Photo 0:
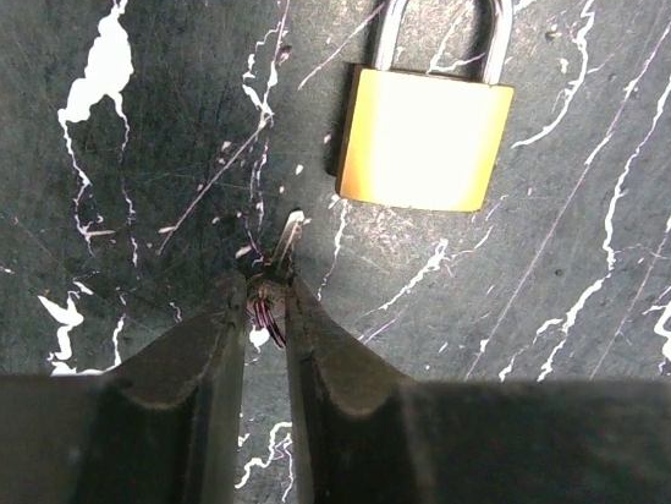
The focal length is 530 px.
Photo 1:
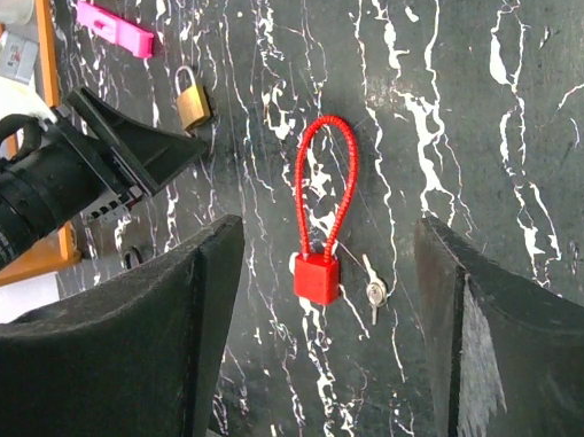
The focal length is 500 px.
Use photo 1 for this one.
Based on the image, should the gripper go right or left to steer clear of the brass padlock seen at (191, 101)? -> right
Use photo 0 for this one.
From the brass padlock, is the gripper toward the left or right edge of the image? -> left
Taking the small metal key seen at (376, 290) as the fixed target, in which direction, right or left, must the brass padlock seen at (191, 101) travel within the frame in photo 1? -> right
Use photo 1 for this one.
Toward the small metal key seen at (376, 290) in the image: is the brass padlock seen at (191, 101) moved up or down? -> down
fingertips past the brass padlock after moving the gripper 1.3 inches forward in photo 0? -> yes
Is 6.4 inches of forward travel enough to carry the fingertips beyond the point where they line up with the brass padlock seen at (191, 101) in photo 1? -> no
